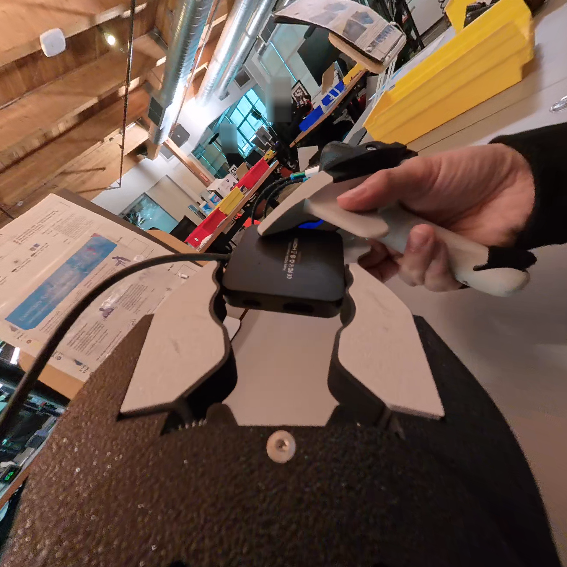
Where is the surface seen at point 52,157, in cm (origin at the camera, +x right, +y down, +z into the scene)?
(-410.9, -224.2, 422.5)

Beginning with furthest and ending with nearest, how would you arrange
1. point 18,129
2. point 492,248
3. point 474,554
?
point 18,129 → point 492,248 → point 474,554

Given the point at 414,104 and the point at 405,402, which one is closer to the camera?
the point at 405,402

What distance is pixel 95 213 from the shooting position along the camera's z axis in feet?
1.74

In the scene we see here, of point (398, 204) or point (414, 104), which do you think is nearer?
point (398, 204)

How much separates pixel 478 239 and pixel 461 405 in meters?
0.14

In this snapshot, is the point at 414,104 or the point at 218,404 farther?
the point at 414,104

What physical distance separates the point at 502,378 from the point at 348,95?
154.89 inches

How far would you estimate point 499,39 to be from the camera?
0.40 meters

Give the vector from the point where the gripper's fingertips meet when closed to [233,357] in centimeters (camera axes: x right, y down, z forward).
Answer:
(-1.7, 3.6, -6.3)

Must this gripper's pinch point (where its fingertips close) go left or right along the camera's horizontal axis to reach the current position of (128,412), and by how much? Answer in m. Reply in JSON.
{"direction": "left", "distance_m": 0.038}

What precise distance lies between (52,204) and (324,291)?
703 millimetres

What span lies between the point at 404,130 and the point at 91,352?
81.4 cm

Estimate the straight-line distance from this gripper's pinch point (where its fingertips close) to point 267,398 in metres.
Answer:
0.27

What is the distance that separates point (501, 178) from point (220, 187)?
2666 millimetres

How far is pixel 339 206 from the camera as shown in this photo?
0.14 metres

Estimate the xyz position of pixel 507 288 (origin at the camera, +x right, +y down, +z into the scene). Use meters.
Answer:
(0.129, 0.003, 0.137)

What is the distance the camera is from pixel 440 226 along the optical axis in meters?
0.17

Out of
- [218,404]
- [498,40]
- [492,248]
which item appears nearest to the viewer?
[218,404]

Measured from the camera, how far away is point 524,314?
0.654 ft

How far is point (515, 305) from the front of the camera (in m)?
0.21

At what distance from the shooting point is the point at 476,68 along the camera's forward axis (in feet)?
1.45

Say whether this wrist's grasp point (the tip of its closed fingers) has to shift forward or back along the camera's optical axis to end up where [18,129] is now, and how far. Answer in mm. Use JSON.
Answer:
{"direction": "forward", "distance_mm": 2987}

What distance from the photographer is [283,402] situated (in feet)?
1.04

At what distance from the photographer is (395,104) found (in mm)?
538

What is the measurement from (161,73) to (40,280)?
6.01 meters

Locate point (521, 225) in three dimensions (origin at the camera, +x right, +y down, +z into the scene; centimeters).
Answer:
(14.8, -3.6, 14.7)
